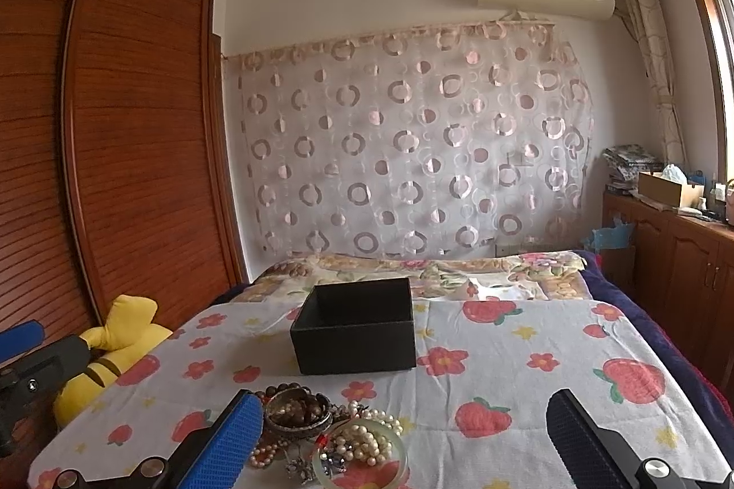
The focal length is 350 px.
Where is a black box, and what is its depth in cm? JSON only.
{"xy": [354, 342], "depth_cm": 35.0}
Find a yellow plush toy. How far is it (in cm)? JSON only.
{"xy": [129, 334], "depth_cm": 60.5}
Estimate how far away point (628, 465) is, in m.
0.061
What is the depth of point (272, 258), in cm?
235.7
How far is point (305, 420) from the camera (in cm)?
27.4
